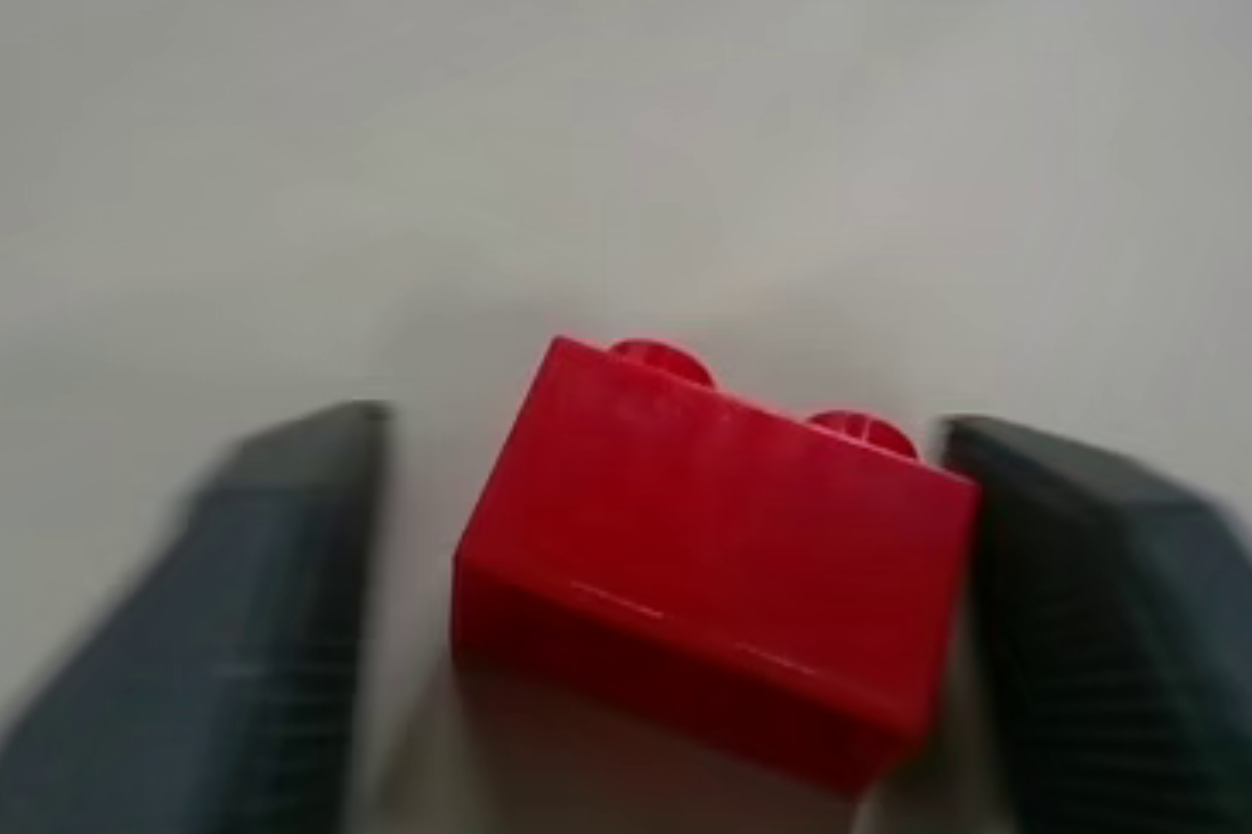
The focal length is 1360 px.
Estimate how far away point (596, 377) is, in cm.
9.5
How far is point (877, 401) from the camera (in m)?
0.11
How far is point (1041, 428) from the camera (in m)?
0.11
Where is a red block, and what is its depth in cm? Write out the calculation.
Position in the image: (713, 562)
Endpoints: (492, 479), (948, 634)
Size in the image = √((948 − 492)² + (634 − 479)²) = 482 px
True size ≈ 3.1 cm
Depth = focal length × true size / size in the image = 1360 × 3.1 / 482 = 8.7 cm
